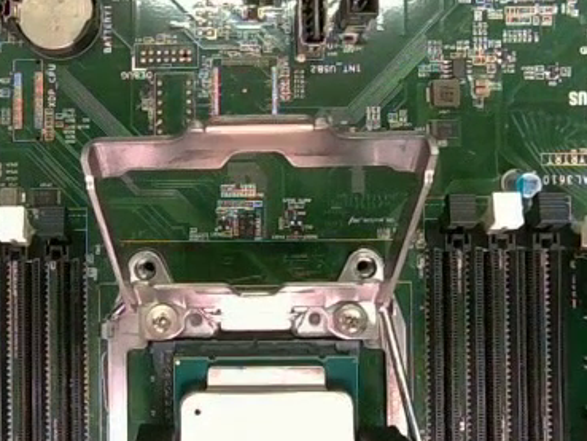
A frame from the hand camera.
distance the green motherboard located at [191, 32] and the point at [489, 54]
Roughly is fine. around 3 inches
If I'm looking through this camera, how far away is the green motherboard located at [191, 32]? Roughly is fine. around 6 inches
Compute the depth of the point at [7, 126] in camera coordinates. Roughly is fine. around 6 inches
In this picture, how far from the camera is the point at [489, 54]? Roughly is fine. around 7 inches
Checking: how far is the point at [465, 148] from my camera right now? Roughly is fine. around 7 inches
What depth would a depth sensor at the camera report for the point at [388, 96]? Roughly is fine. around 6 inches
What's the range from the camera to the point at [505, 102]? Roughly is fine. around 7 inches
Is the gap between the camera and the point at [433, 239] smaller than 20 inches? yep
